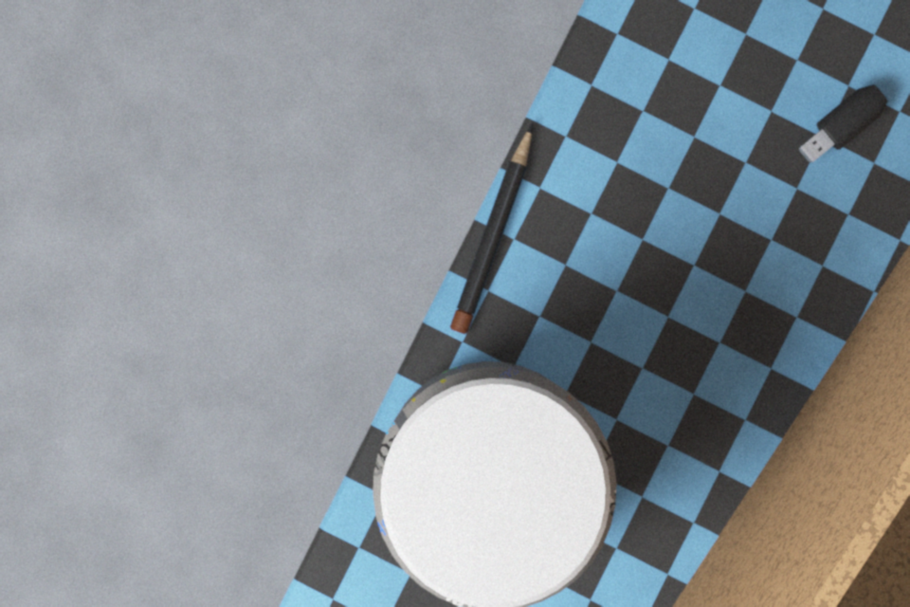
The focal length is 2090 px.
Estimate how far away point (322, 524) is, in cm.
87.6
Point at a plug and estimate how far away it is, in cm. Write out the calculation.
Location: (846, 121)
Edge pixels: (804, 156), (881, 92)
Size in the image = √((881 − 804)² + (156 − 92)²) = 100 px
Real size ≈ 4.1 cm
Distance = focal length × real size ÷ size in the image = 2090 × 4.1 ÷ 100 = 85.7 cm
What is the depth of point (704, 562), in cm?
86.7
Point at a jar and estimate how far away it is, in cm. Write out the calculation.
Location: (494, 487)
Edge pixels: (391, 424), (597, 553)
Size in the image = √((597 − 391)² + (553 − 424)²) = 243 px
Real size ≈ 8.8 cm
Distance = focal length × real size ÷ size in the image = 2090 × 8.8 ÷ 243 = 75.7 cm
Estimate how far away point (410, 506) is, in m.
0.742
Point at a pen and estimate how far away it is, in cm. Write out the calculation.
Location: (491, 237)
Edge pixels: (458, 331), (532, 124)
Size in the image = √((532 − 458)² + (331 − 124)²) = 220 px
Real size ≈ 9.2 cm
Distance = focal length × real size ÷ size in the image = 2090 × 9.2 ÷ 220 = 87.4 cm
